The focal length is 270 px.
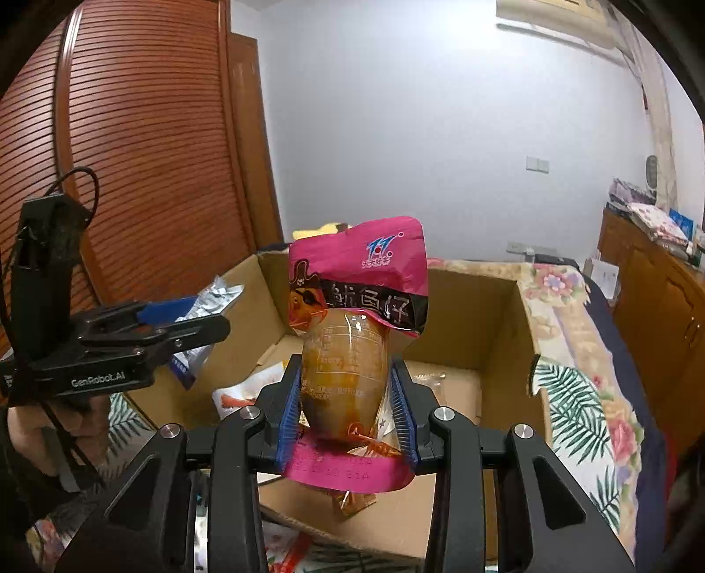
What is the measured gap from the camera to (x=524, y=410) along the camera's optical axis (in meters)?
0.133

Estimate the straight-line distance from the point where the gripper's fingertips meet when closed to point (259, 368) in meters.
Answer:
0.237

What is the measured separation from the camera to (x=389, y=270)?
0.332 feet

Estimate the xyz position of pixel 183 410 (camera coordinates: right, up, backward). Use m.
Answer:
(-0.166, -0.121, -0.224)

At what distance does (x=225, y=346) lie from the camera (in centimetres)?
28.8

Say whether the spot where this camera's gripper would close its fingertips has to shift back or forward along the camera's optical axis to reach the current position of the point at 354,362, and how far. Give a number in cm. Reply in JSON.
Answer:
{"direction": "back", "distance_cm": 3.7}

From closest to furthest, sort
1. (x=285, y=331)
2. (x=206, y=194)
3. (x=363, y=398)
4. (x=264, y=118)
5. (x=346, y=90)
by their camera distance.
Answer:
(x=363, y=398) < (x=285, y=331) < (x=206, y=194) < (x=346, y=90) < (x=264, y=118)

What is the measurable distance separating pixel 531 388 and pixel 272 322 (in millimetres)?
317

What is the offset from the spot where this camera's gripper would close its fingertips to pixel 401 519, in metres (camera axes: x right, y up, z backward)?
(0.044, -0.145, -0.029)

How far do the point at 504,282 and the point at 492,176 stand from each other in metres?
1.662

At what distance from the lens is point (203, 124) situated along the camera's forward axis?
772 mm

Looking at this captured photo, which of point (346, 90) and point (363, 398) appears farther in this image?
point (346, 90)

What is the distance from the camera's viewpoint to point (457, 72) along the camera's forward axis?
1174mm

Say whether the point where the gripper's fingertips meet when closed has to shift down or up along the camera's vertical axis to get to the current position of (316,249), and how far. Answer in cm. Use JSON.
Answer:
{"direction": "up", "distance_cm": 5.6}

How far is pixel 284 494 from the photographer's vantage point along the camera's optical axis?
18.4 cm

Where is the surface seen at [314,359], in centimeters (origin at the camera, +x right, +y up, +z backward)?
(-1.1, -2.4, -9.7)

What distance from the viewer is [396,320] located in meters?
0.102

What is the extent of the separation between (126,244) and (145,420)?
681mm

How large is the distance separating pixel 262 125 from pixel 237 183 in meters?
1.100

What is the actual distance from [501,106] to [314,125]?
1.314 metres

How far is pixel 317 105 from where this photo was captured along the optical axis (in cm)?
161.3

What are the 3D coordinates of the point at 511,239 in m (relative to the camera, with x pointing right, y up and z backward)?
(1.177, 0.373, -1.630)

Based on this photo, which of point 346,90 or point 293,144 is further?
point 293,144

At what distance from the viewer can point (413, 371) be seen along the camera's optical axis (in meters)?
0.300

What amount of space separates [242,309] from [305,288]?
0.219 meters

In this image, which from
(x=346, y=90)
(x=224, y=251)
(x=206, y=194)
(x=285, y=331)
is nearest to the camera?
(x=285, y=331)
